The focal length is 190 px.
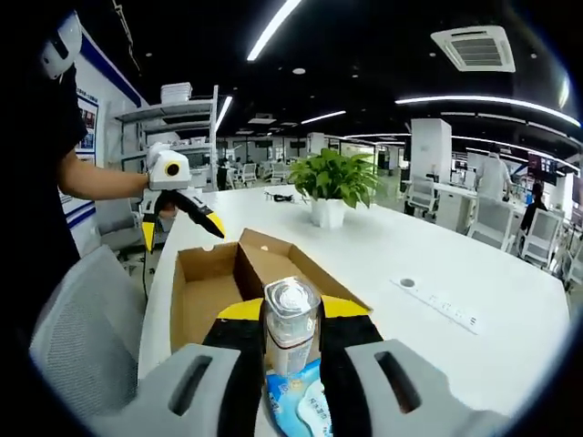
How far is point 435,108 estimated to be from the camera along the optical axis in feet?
11.117

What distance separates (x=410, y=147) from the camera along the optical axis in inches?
192.45

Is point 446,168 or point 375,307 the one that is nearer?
point 375,307

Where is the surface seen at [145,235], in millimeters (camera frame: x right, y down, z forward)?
(-222, 30, 227)

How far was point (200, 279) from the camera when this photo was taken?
0.424 m

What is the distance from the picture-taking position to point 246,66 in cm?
251.2

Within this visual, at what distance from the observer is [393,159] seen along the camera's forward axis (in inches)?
221.22

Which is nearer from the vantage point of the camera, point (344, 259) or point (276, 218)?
point (344, 259)

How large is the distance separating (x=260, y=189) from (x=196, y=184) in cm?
111.0

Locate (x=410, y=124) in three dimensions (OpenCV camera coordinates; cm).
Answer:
(370.1, -287.5, 472.3)

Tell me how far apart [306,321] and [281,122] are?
6391mm

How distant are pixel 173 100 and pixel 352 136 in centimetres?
549.9

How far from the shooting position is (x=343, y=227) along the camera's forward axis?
80.2 centimetres

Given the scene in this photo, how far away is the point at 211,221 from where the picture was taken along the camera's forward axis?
281 millimetres

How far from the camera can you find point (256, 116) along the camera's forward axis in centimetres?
544.5

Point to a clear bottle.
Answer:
(291,326)

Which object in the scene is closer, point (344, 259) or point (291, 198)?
point (344, 259)

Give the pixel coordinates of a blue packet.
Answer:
(301, 401)

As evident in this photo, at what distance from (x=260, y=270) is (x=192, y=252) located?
183 millimetres
